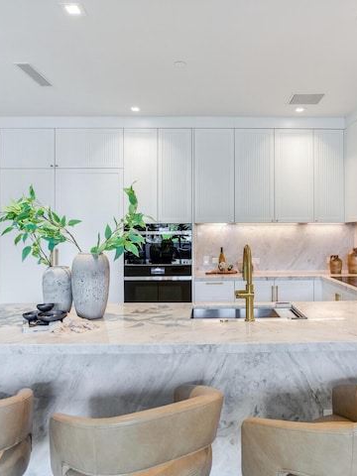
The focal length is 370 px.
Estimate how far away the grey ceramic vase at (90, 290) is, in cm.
171.5
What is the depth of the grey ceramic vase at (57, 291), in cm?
174.0
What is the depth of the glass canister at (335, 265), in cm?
428.1
